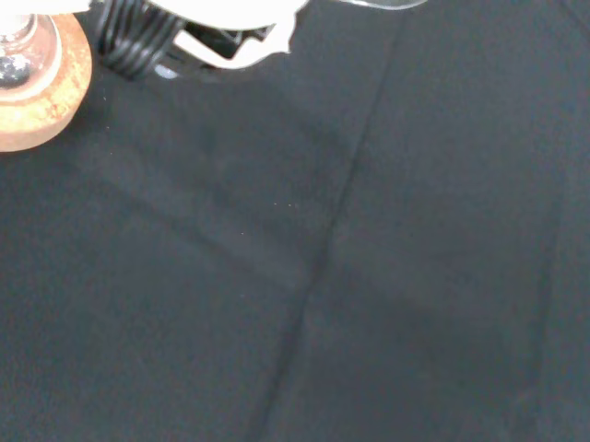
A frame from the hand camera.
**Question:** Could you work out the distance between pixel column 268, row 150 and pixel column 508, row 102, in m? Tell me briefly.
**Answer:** roughly 0.256 metres

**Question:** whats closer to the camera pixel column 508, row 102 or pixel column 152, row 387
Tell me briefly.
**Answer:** Pretty sure it's pixel column 152, row 387.

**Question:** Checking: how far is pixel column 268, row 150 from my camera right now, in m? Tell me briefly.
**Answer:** Close to 0.352 metres.

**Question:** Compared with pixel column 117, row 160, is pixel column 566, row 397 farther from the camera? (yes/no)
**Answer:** yes

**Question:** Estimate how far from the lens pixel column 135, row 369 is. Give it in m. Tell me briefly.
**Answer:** Somewhere near 0.284 metres.

